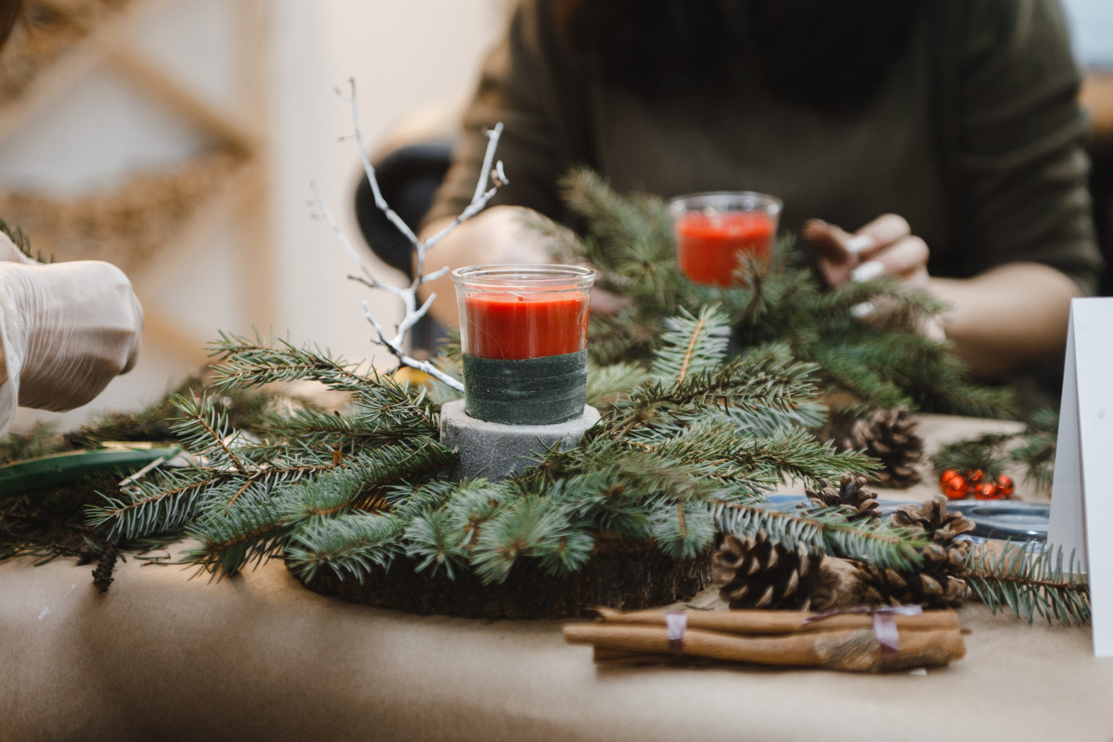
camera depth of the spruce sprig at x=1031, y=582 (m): 0.56
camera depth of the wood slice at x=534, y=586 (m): 0.55
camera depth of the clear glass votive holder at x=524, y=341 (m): 0.59
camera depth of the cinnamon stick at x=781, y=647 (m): 0.51
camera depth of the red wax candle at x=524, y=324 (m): 0.59
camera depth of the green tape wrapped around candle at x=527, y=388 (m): 0.59
